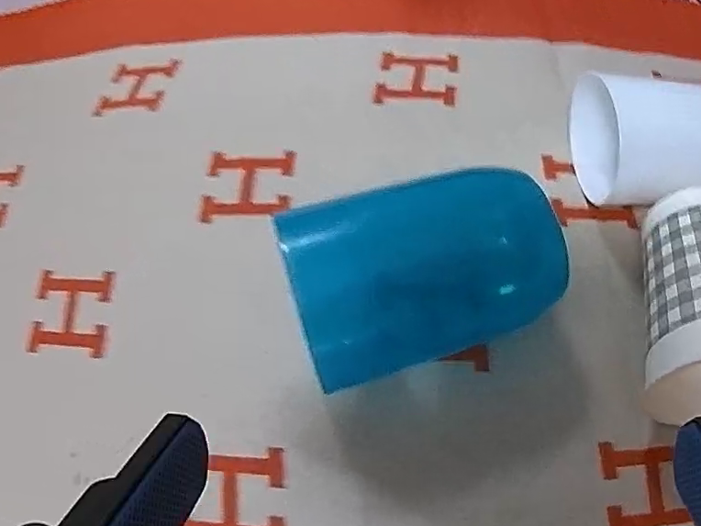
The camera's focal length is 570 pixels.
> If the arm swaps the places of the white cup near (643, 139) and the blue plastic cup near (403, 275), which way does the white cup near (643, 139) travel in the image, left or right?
left
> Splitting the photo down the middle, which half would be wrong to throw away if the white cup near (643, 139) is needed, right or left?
right
